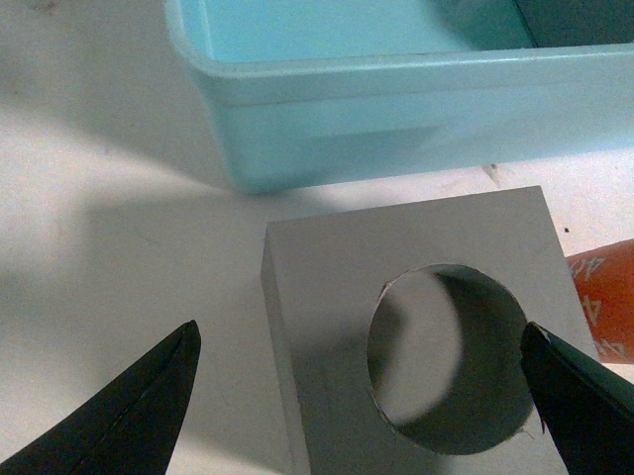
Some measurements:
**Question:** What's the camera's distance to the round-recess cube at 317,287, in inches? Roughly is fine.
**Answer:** 4 in.

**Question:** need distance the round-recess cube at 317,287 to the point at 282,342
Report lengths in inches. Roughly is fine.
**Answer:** 1 in.

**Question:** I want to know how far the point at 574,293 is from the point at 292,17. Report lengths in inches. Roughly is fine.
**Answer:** 8 in.

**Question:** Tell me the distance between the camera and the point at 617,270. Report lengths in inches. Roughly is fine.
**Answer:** 5 in.

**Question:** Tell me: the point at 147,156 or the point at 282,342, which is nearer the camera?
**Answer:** The point at 282,342.

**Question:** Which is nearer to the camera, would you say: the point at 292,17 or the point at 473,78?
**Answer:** The point at 473,78.

